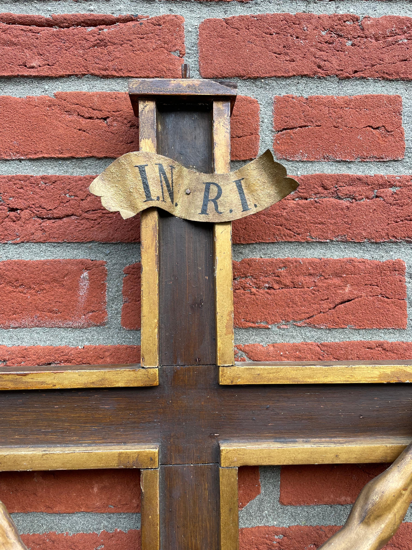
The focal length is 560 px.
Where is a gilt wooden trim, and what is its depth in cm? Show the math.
Pixel: (149, 253)
Edge pixels: (147, 101), (151, 365)
Span in pixels = √((151 − 147)² + (365 − 101)²) = 264 px
Actual span ≈ 17.3 cm
Depth = focal length × actual span ÷ span in pixels = 560 × 17.3 ÷ 264 = 36.7 cm
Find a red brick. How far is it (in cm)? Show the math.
Pixel: (319, 292)
Edge pixels: (233, 291), (405, 294)
Span in pixels = √((405 − 233)² + (294 − 291)²) = 172 px
Actual span ≈ 13.5 cm
Depth = focal length × actual span ÷ span in pixels = 560 × 13.5 ÷ 172 = 44.0 cm
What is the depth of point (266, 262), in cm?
43.9
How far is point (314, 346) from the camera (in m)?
0.44
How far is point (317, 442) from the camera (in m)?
0.38
